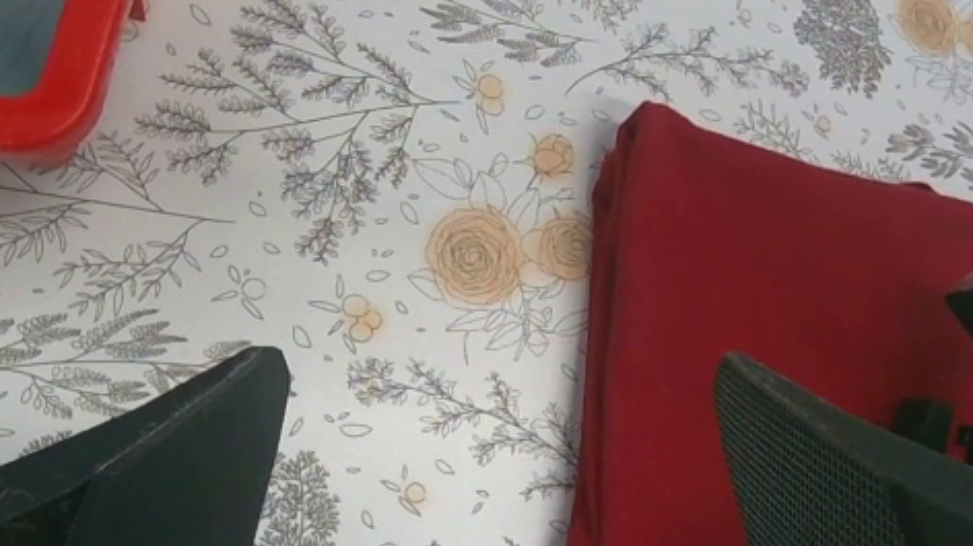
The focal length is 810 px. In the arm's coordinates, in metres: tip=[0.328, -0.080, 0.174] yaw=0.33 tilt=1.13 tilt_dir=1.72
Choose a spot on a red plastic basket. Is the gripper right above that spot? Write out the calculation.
Red plastic basket: pixel (38, 126)
Spot straight below the gripper: (344, 412)
Error right in the image ~ -0.094 m
Error up in the image ~ 0.065 m
Image right, in the arm's axes = (cos(yaw), sin(yaw)) = (cos(0.33), sin(0.33)) = (0.946, 0.324)
Image up, in the arm's axes = (-sin(yaw), cos(yaw)) = (-0.324, 0.946)
Move = error right * image right + error up * image up = -0.094 * (0.946, 0.324) + 0.065 * (-0.324, 0.946) = (-0.110, 0.031) m
Target = tip + move = (0.328, -0.080) + (-0.110, 0.031) = (0.218, -0.049) m
Length of the move = sqrt((-0.110)**2 + 0.031**2) = 0.114 m
Lined up (within 0.02 m)? 0.114 >= 0.02, so no
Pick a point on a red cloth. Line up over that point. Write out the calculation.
Red cloth: pixel (734, 246)
Spot straight below the gripper: (344, 412)
Error right in the image ~ 0.150 m
Error up in the image ~ 0.069 m
Image right, in the arm's axes = (cos(yaw), sin(yaw)) = (cos(0.33), sin(0.33)) = (0.946, 0.324)
Image up, in the arm's axes = (-sin(yaw), cos(yaw)) = (-0.324, 0.946)
Move = error right * image right + error up * image up = 0.150 * (0.946, 0.324) + 0.069 * (-0.324, 0.946) = (0.120, 0.114) m
Target = tip + move = (0.328, -0.080) + (0.120, 0.114) = (0.448, 0.034) m
Length of the move = sqrt(0.120**2 + 0.114**2) = 0.166 m
Lined up before moving (within 0.02 m)? 0.166 >= 0.02, so no
